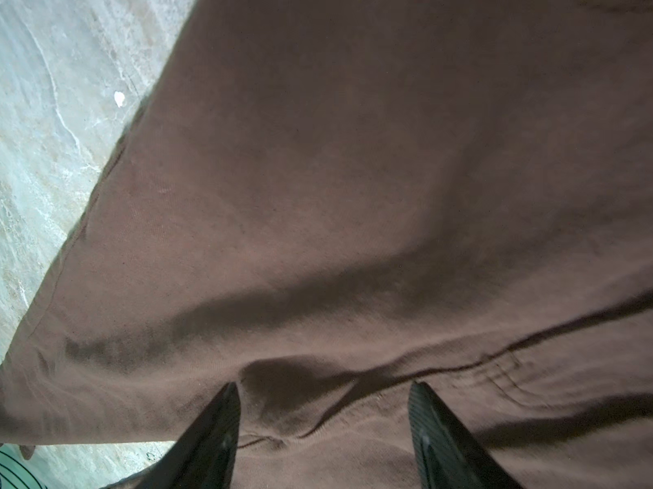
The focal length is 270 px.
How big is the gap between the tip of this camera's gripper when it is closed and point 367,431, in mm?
85

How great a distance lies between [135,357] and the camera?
21.7 centimetres

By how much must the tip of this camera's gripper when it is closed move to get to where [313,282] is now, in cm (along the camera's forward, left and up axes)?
(4.2, 0.4, 3.2)

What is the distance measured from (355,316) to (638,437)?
116 mm

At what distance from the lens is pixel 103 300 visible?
23.0cm

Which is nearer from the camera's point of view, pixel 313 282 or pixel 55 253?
pixel 313 282

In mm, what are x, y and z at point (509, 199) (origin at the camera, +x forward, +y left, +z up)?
(101, -67, 16)

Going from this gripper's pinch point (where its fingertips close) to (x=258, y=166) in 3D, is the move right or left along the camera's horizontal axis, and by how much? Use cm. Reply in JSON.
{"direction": "left", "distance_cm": 2.9}

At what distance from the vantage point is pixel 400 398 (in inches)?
5.62

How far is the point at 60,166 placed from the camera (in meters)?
0.197

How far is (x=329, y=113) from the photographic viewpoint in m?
0.111

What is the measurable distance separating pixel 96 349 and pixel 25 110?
0.189m

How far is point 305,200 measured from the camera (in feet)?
0.410

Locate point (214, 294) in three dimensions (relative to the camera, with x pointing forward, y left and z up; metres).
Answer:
(0.164, 0.067, -0.028)

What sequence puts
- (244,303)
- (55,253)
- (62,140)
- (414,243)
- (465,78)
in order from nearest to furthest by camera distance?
1. (465,78)
2. (414,243)
3. (244,303)
4. (62,140)
5. (55,253)

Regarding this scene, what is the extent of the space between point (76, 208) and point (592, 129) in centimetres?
29.8

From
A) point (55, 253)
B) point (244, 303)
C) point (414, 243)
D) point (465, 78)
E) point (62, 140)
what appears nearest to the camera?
point (465, 78)

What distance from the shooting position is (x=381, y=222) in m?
0.121

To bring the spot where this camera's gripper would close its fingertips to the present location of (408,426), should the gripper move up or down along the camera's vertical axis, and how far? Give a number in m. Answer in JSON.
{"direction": "down", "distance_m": 0.041}

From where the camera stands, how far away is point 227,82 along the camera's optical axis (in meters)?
0.120

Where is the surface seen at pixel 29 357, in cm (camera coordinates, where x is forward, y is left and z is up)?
(33.2, 36.2, -12.9)

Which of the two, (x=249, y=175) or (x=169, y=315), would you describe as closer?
(x=249, y=175)

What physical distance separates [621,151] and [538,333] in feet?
0.218

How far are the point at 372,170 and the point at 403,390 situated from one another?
10.4cm

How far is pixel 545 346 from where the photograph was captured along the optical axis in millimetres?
110

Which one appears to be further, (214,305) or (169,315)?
(169,315)

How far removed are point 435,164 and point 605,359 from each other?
0.093 m
